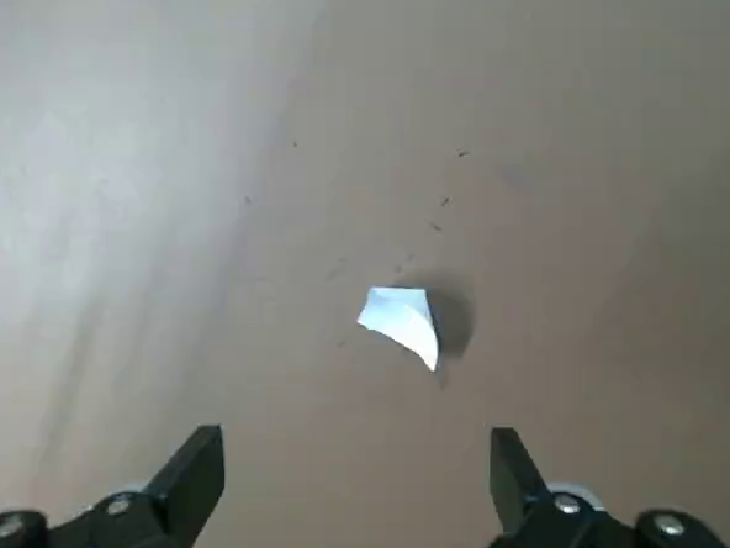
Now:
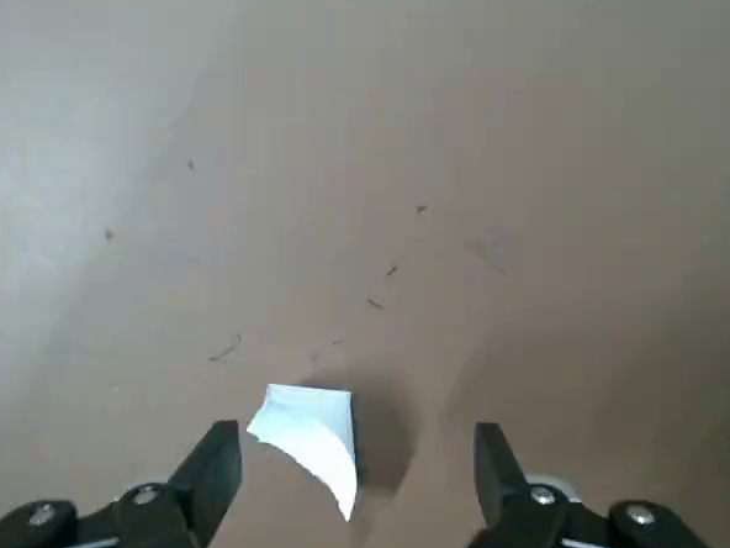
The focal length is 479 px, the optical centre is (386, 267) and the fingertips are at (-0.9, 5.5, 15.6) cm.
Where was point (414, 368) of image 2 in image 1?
[469, 269]
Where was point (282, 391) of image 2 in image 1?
[380, 291]
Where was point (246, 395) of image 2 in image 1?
[354, 297]
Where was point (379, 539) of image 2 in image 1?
[455, 388]
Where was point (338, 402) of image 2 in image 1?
[419, 296]
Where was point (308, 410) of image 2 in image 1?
[400, 301]
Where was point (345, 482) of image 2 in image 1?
[429, 350]
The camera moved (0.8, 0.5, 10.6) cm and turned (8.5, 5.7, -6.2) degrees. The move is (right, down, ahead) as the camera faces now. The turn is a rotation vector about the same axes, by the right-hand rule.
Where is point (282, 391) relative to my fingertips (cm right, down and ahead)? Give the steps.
Same point in image 1: (380, 291)
Lens distortion: small
Corrected for the turn = (380, 291) rotated by (-8.5, -5.7, 6.2) degrees = (325, 360)
Parallax in x = 325 - 282 = 43 px
Pixels from centre = 325 - 386 = -61 px
Depth = (focal length * move right - pixels from centre * move ahead) / parallax = (479 * 0.8 - (-61) * 10.6) / 43 = (383.2 - (-646.6)) / 43 = 1029.8 / 43 = 23.9 cm
Right of the camera = (x - centre x) * depth / focal length = (282 - 386) * 23.9 / 479 = -5.2 cm
Down from the camera = (y - centre y) * depth / focal length = (391 - 267) * 23.9 / 479 = 6.2 cm
Offset = (right, down, depth) - fingertips = (-5.2, 6.2, 23.9) - (-0.9, 5.5, 15.6) = (-4.3, 0.7, 8.3) cm
Would closing now pinch that exact spot? no
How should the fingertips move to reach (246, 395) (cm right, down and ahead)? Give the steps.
Same point in image 1: (354, 297)
Lens distortion: small
Corrected for the turn = (354, 297) rotated by (-8.5, -5.7, 6.2) degrees = (297, 364)
Parallax in x = 297 - 246 = 51 px
Pixels from centre = 297 - 386 = -89 px
Depth = (focal length * move right - pixels from centre * move ahead) / parallax = (479 * 0.8 - (-89) * 10.6) / 51 = (383.2 - (-943.4)) / 51 = 1326.6 / 51 = 26.0 cm
Right of the camera = (x - centre x) * depth / focal length = (246 - 386) * 26.0 / 479 = -7.6 cm
Down from the camera = (y - centre y) * depth / focal length = (395 - 267) * 26.0 / 479 = 6.9 cm
Offset = (right, down, depth) - fingertips = (-7.6, 6.9, 26.0) - (-0.9, 5.5, 15.6) = (-6.7, 1.4, 10.4) cm
Would closing now pinch that exact spot? no
